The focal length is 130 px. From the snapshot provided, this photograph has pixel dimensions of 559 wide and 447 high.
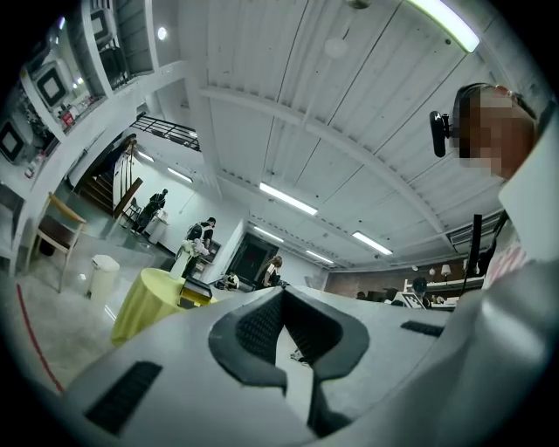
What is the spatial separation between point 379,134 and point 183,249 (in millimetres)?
2546

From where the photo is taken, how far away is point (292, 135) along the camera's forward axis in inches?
73.51

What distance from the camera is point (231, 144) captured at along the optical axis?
2.460 m

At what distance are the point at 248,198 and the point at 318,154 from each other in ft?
9.336

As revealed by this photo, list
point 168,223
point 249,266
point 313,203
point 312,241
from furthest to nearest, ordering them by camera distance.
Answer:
point 249,266 > point 312,241 > point 168,223 > point 313,203

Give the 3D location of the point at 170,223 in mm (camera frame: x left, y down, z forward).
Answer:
(3772, 41, 3712)

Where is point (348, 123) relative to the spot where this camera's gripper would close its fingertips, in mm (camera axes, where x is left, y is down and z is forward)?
(-859, -1355, 1268)

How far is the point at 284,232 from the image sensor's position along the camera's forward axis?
549.9 cm

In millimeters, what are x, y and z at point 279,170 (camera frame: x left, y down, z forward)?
(56, -1099, 2665)

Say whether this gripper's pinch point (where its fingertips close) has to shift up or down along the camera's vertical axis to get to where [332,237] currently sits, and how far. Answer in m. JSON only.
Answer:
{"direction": "down", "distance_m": 0.423}

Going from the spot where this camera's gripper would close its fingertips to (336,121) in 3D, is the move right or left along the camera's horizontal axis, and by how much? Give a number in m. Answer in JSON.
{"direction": "right", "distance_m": 0.722}

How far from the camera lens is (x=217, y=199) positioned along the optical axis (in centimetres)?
447.0

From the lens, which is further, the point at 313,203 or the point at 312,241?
the point at 312,241

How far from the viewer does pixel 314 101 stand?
1310 millimetres

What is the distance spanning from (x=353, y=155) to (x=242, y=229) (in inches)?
186.60

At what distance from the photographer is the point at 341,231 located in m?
3.612

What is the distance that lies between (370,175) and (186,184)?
5738mm

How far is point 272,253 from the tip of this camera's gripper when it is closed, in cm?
653.8

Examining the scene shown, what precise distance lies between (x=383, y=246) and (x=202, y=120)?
15.626ft

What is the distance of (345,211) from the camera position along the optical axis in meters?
2.903

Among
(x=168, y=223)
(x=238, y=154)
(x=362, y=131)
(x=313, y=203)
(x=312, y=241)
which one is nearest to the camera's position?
(x=362, y=131)

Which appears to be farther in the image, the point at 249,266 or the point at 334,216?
the point at 249,266

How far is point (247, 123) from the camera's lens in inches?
75.31

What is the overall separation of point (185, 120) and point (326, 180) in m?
5.512

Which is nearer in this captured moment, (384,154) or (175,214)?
(384,154)

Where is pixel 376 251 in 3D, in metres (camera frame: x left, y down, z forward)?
(-2.958, 0.890, 3.585)

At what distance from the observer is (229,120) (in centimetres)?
194.3
